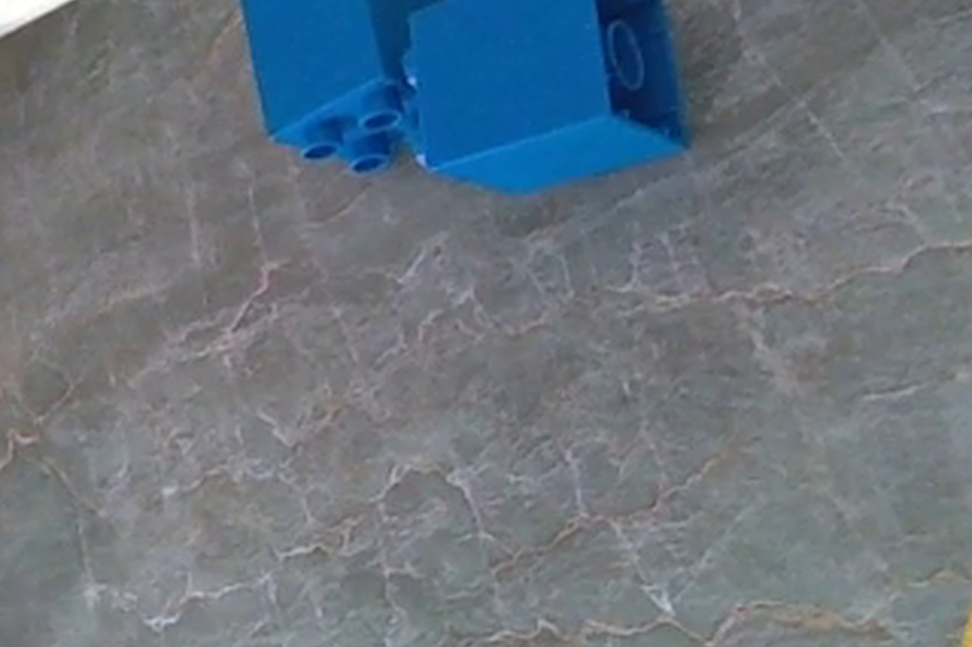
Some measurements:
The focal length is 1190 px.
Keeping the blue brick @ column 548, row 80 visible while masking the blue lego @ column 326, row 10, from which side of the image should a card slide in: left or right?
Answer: left
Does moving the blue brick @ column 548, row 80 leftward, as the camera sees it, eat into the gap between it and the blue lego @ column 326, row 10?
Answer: yes
